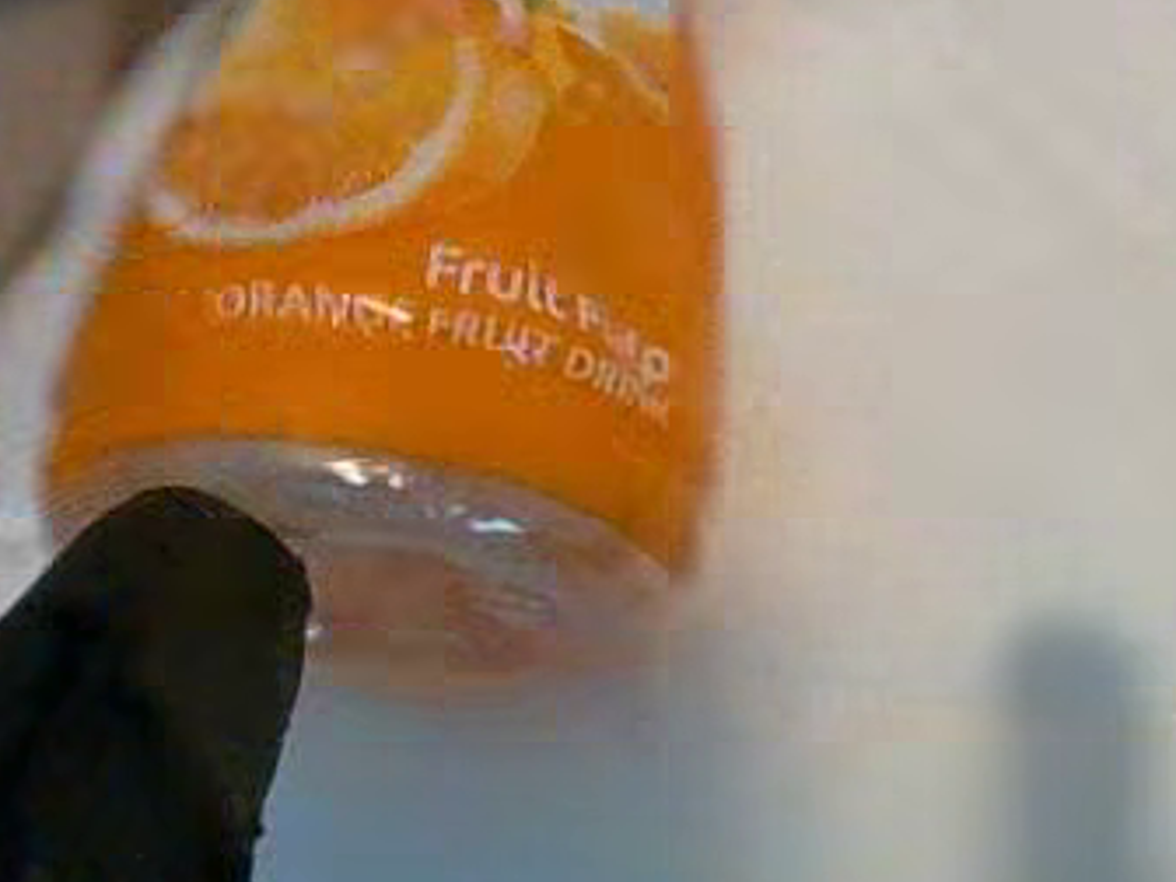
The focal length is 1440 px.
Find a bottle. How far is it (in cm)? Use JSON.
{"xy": [407, 313], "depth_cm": 12.0}
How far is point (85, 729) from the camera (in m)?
0.072
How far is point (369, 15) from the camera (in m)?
0.134
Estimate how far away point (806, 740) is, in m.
0.156
